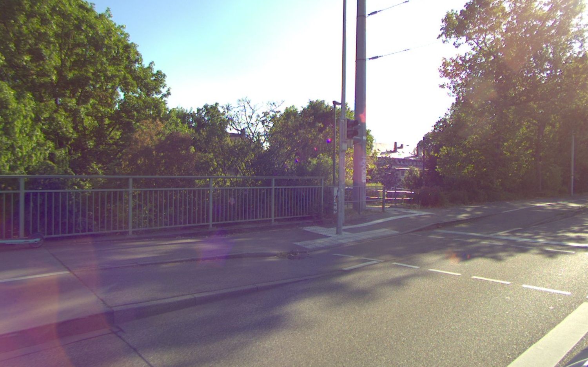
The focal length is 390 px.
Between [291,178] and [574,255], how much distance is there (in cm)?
719

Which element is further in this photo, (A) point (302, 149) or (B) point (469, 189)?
(B) point (469, 189)

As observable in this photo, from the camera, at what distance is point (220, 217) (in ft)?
33.4

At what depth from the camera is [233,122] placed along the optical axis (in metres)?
12.3

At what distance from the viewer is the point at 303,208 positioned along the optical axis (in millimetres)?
12363

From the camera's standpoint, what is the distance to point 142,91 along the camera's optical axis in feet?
52.4

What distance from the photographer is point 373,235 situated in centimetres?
1079

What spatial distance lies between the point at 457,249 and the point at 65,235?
27.6 ft

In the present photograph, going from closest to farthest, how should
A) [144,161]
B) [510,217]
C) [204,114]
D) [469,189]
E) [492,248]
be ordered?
[492,248], [144,161], [510,217], [469,189], [204,114]

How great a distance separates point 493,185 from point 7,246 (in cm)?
2590

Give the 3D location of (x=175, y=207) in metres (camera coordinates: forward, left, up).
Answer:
(10.31, 3.23, -0.62)

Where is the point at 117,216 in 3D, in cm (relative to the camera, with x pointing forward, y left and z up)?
(837, 394, -72)

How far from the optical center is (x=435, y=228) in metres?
12.3

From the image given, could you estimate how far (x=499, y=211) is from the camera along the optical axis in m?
17.0

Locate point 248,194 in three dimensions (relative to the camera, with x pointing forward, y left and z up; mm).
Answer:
(12416, 1479, -337)

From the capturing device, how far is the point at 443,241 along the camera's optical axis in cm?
988

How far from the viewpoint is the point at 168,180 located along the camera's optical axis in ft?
33.4

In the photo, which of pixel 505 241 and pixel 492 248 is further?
pixel 505 241

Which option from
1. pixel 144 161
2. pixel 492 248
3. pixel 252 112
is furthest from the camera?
pixel 252 112

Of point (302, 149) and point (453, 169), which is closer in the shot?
point (302, 149)

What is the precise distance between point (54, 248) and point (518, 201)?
881 inches

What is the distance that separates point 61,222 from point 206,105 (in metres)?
36.6

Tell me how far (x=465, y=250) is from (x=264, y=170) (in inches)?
247
